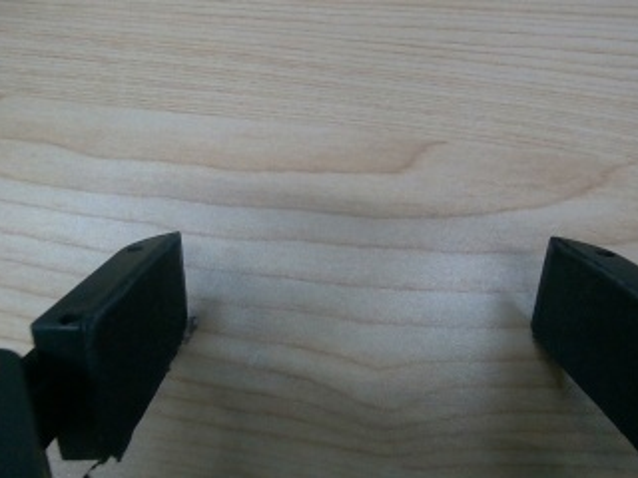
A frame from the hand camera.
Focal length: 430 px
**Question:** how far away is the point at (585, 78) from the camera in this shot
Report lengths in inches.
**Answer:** 5.5 inches

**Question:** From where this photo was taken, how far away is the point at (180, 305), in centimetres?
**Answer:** 9.1 centimetres

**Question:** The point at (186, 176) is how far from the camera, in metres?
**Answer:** 0.121 metres

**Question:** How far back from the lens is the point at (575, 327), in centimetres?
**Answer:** 7.9 centimetres

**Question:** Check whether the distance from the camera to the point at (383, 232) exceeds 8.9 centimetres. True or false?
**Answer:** true

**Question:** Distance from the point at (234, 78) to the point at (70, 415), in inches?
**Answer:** 4.3 inches

